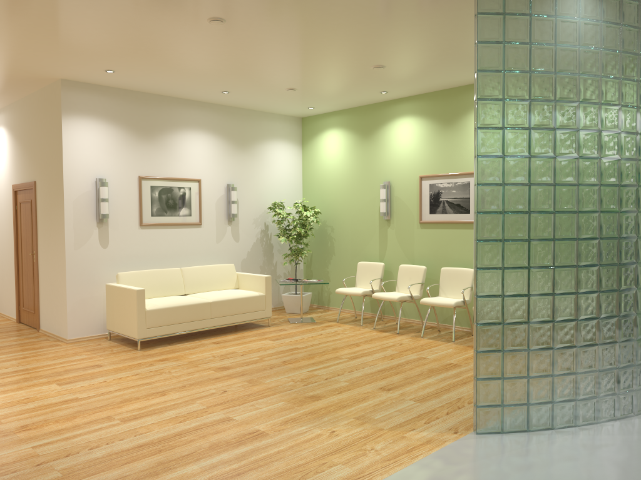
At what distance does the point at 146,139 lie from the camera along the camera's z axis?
7780 millimetres

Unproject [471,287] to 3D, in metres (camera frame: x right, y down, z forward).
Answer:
(1.96, 0.61, 7.22)

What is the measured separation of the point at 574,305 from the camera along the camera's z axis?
13.4 ft

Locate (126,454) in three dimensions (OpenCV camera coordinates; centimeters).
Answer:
(-130, 144, 372)

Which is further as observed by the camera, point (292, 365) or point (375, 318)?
point (375, 318)

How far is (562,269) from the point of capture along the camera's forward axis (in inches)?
159

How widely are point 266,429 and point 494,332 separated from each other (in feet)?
5.96

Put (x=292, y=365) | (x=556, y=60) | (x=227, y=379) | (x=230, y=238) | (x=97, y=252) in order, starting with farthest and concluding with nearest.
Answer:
(x=230, y=238) → (x=97, y=252) → (x=292, y=365) → (x=227, y=379) → (x=556, y=60)

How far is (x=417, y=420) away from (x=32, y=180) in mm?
6413

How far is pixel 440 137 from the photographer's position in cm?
781

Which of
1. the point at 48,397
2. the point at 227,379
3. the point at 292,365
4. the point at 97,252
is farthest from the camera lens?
the point at 97,252

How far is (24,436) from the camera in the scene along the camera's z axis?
4.04m

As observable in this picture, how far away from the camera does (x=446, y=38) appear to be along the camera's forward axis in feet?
18.1

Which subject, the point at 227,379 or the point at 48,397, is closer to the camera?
the point at 48,397

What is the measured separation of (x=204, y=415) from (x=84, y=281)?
3.61 metres

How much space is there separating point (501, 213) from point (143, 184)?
5392mm

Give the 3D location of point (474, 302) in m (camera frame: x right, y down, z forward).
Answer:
(1.11, 0.45, 4.01)

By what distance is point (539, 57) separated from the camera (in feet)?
13.0

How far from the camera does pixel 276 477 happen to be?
3.37 m

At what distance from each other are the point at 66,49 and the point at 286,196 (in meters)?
4.52

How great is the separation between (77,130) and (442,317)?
18.1ft

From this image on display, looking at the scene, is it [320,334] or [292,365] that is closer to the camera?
[292,365]

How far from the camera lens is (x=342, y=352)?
21.3 feet
